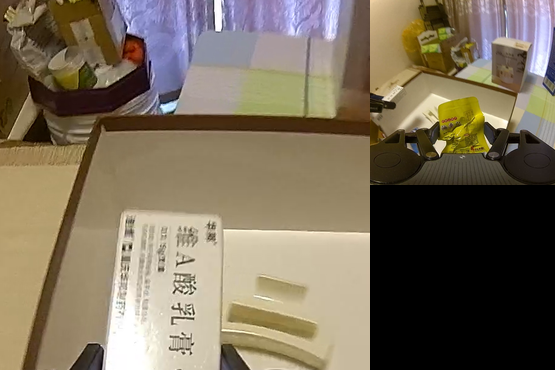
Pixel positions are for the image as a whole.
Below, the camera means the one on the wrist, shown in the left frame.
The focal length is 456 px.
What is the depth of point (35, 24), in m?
0.868
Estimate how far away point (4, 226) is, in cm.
76.5
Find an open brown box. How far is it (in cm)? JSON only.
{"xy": [296, 125], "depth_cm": 27.9}
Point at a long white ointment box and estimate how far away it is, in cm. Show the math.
Pixel: (165, 321)
Endpoints: (107, 341), (220, 349)
Size in the image = sqrt((220 - 107)^2 + (349 - 341)^2) = 113 px
True size ≈ 3.3 cm
Depth = focal length * true size / size in the image = 456 * 3.3 / 113 = 13.3 cm
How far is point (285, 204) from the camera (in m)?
0.332
